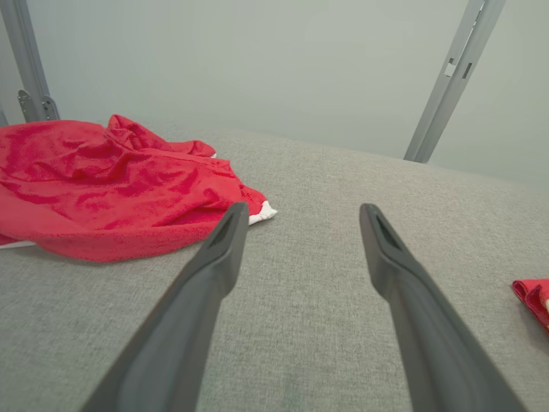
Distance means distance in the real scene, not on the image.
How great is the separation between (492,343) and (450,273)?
59mm

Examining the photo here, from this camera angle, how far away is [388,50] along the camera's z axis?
58.9cm

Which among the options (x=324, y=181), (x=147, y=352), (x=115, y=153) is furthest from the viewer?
(x=324, y=181)

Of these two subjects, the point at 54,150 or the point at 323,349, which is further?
the point at 54,150

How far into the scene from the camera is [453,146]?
0.703 m

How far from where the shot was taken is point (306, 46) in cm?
60.7

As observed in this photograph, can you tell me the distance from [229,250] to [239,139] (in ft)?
1.121

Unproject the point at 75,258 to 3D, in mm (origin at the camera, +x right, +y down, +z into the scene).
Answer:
(-143, 38, 208)

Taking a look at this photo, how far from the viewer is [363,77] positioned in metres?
0.629

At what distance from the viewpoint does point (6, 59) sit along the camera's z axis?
2.183 ft

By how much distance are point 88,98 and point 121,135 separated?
0.649 meters

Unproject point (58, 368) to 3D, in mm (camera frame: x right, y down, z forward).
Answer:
(-118, 89, 158)

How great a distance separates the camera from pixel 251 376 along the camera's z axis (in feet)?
0.535

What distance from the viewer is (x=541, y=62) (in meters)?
0.558

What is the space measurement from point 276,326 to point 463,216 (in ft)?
0.826

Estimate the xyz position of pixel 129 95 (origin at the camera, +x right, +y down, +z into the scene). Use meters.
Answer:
(-0.372, -0.286, 0.727)

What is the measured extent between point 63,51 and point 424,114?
2.957 ft

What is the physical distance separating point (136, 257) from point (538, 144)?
3.045 feet

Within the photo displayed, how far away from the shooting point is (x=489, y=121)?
651 millimetres

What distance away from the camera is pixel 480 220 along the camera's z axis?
301 mm

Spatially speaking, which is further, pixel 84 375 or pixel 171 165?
pixel 171 165

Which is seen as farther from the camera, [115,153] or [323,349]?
[115,153]

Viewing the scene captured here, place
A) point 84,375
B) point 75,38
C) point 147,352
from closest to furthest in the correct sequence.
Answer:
1. point 147,352
2. point 84,375
3. point 75,38
